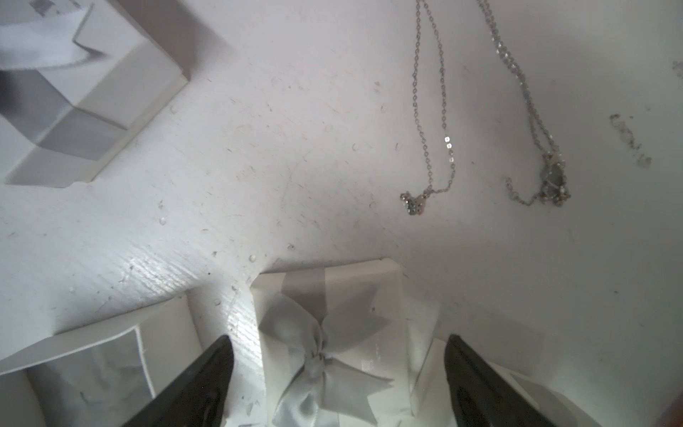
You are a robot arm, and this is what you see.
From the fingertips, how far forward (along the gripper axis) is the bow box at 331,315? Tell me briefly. The bow box at 331,315: 1.9 cm.
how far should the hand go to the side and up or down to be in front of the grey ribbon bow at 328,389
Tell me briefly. Roughly 0.6 cm to the left and 3.3 cm down.
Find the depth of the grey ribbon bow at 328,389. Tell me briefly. Estimated at 11.4 cm.
